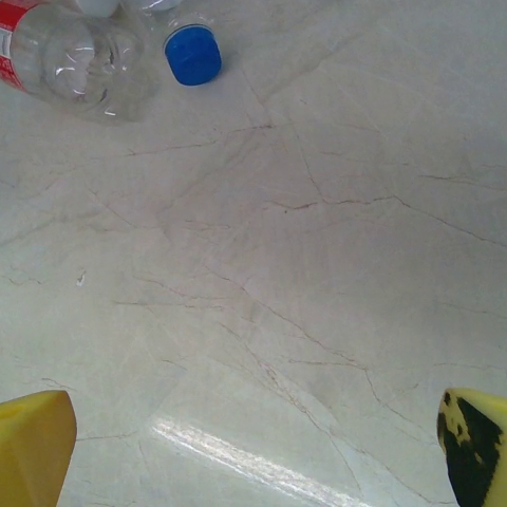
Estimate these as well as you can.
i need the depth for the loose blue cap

23.3 cm.

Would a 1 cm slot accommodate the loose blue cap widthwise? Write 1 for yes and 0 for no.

0

